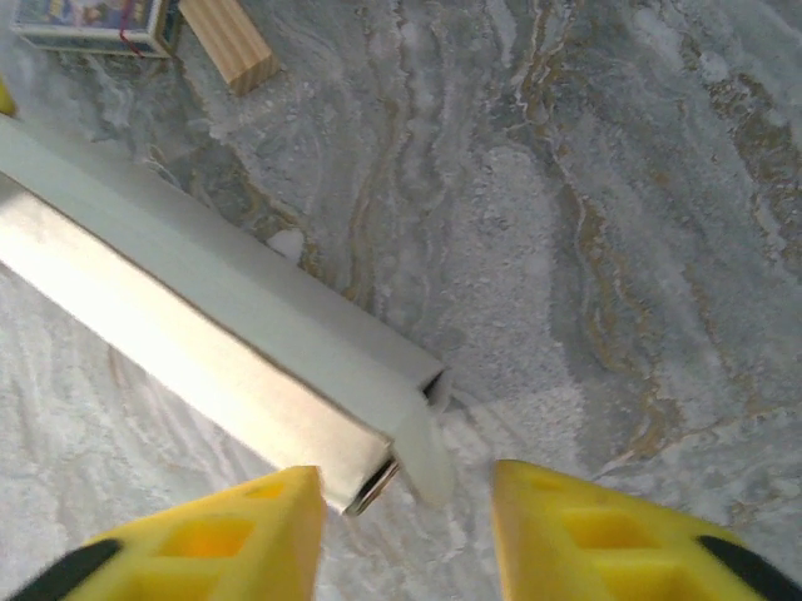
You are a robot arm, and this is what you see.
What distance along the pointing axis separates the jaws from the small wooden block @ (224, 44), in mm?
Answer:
Counting only the direction the gripper points, the small wooden block @ (224, 44) is ahead of the jaw tips by 226 millimetres.
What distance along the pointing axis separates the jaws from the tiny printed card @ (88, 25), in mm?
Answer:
Counting only the direction the gripper points, the tiny printed card @ (88, 25) is ahead of the jaw tips by 237 millimetres.
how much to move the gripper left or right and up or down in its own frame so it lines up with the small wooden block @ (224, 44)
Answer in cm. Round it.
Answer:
To line the gripper up with the small wooden block @ (224, 44) in its own frame, it should move 10 centimetres left and 9 centimetres up.
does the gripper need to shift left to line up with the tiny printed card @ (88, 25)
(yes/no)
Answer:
Yes
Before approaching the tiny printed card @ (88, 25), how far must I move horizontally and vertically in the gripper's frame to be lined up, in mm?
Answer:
The sideways and vertical offset from the gripper's axis to the tiny printed card @ (88, 25) is 173 millimetres left and 95 millimetres up.
